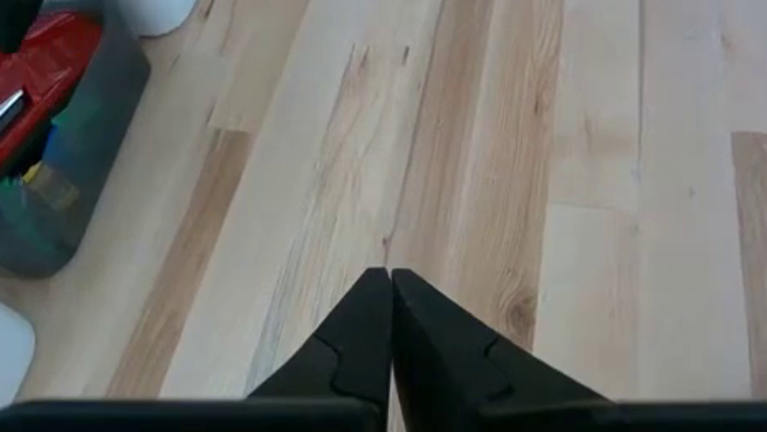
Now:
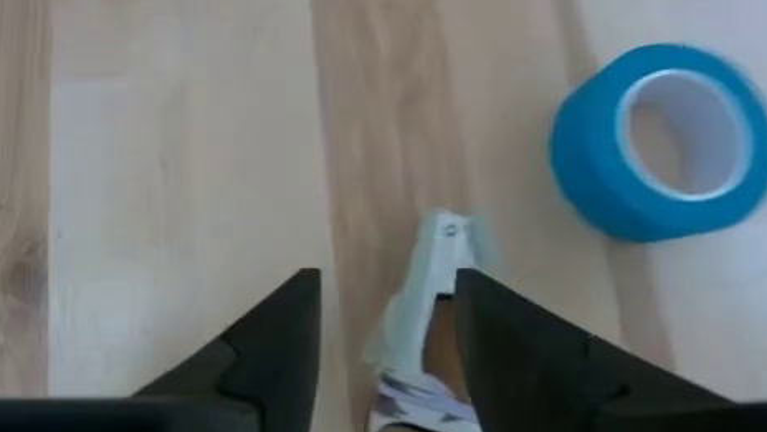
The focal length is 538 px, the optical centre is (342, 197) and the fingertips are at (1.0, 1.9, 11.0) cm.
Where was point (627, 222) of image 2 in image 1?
out of view
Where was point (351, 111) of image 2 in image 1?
[766, 262]
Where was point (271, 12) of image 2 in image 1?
[703, 187]
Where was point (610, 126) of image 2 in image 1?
out of view
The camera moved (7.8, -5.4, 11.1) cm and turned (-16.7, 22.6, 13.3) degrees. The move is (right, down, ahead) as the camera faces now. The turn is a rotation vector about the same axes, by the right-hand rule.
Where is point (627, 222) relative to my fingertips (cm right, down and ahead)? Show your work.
Same point in image 1: out of view, so can't triangulate
Estimated depth: about 16.6 cm
Right of the camera = (x - centre x) * depth / focal length = (627 - 342) * 16.6 / 538 = 8.8 cm
Down from the camera = (y - centre y) * depth / focal length = (222 - 197) * 16.6 / 538 = 0.8 cm
Offset = (right, down, depth) - fingertips = (8.8, 0.8, 16.6) - (1.0, 1.9, 11.0) = (7.8, -1.1, 5.6) cm
If I closed now, would that point be between the fingertips? no
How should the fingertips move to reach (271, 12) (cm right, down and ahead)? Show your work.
Same point in image 1: (703, 187)
Lens distortion: small
With the camera's turn undone = (703, 187) rotated by (16.7, -22.6, -13.3) degrees = (435, -15)
Disparity in x = 435 - 271 = 164 px
Pixels from centre = 435 - 342 = 93 px
Depth = (focal length * move right - pixels from centre * move ahead) / disparity = (538 * 7.8 - 93 * 11.1) / 164 = (4196.4 - 1032.3) / 164 = 3164.1 / 164 = 19.3 cm
Right of the camera = (x - centre x) * depth / focal length = (271 - 342) * 19.3 / 538 = -2.5 cm
Down from the camera = (y - centre y) * depth / focal length = (12 - 197) * 19.3 / 538 = -6.6 cm
Offset = (right, down, depth) - fingertips = (-2.5, -6.6, 19.3) - (1.0, 1.9, 11.0) = (-3.5, -8.5, 8.3) cm
If I closed now, would that point be between the fingertips? no
